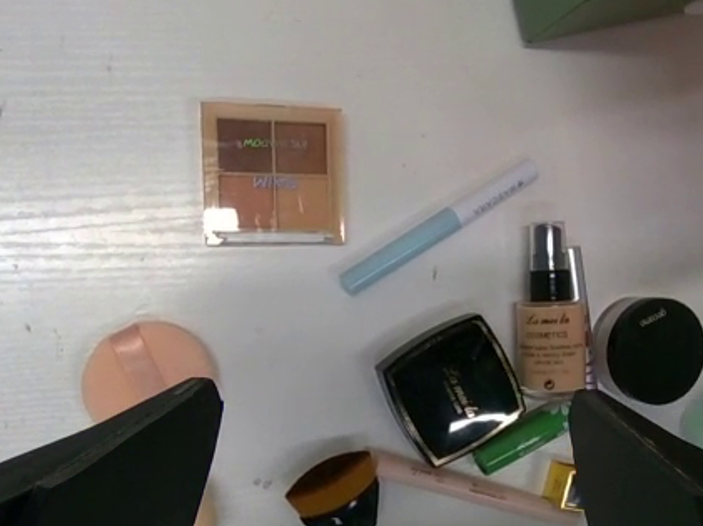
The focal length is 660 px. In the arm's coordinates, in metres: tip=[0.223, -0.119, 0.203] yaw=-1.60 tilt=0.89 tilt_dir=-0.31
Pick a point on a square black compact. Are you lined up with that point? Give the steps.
Square black compact: at (453, 391)
Going straight down, the gripper lands at: (283, 341)
Error right in the image ~ 0.086 m
Error up in the image ~ -0.027 m
Image right, in the arm's axes = (cos(yaw), sin(yaw)) = (cos(-1.60), sin(-1.60)) = (-0.029, -1.000)
Image up, in the arm's axes = (-sin(yaw), cos(yaw)) = (1.000, -0.029)
Move = error right * image right + error up * image up = 0.086 * (-0.029, -1.000) + (-0.027) * (1.000, -0.029) = (-0.029, -0.085) m
Target = tip + move = (0.223, -0.119) + (-0.029, -0.085) = (0.194, -0.204) m
Distance to move = sqrt((-0.029)**2 + (-0.085)**2) = 0.090 m
Lined up (within 0.02 m)? 0.090 >= 0.02, so no
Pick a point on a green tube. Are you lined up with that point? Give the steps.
Green tube: at (545, 424)
Going straight down, the gripper lands at: (283, 341)
Error right in the image ~ 0.141 m
Error up in the image ~ -0.048 m
Image right, in the arm's axes = (cos(yaw), sin(yaw)) = (cos(-1.60), sin(-1.60)) = (-0.029, -1.000)
Image up, in the arm's axes = (-sin(yaw), cos(yaw)) = (1.000, -0.029)
Move = error right * image right + error up * image up = 0.141 * (-0.029, -1.000) + (-0.048) * (1.000, -0.029) = (-0.052, -0.140) m
Target = tip + move = (0.223, -0.119) + (-0.052, -0.140) = (0.171, -0.259) m
Distance to move = sqrt((-0.052)**2 + (-0.140)**2) = 0.149 m
Lined up (within 0.02 m)? 0.149 >= 0.02, so no
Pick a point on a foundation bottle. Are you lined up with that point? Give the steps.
Foundation bottle: at (553, 346)
Going straight down, the gripper lands at: (283, 341)
Error right in the image ~ 0.135 m
Error up in the image ~ -0.002 m
Image right, in the arm's axes = (cos(yaw), sin(yaw)) = (cos(-1.60), sin(-1.60)) = (-0.029, -1.000)
Image up, in the arm's axes = (-sin(yaw), cos(yaw)) = (1.000, -0.029)
Move = error right * image right + error up * image up = 0.135 * (-0.029, -1.000) + (-0.002) * (1.000, -0.029) = (-0.006, -0.135) m
Target = tip + move = (0.223, -0.119) + (-0.006, -0.135) = (0.217, -0.254) m
Distance to move = sqrt((-0.006)**2 + (-0.135)**2) = 0.135 m
Lined up (within 0.02 m)? 0.135 >= 0.02, so no
